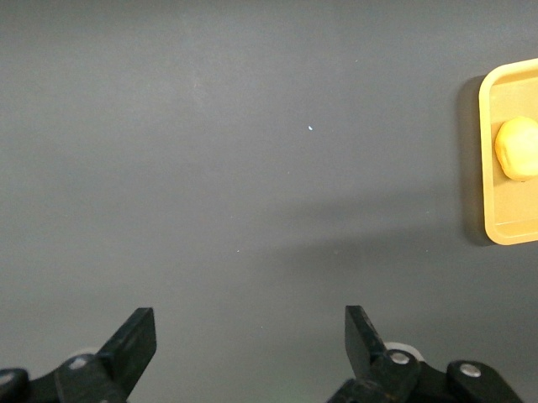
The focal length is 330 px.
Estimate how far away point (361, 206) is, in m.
0.513
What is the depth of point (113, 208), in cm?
51.9
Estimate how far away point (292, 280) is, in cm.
54.1
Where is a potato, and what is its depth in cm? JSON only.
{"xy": [518, 147], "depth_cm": 44.6}
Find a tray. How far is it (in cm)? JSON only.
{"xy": [488, 226], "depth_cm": 49.3}
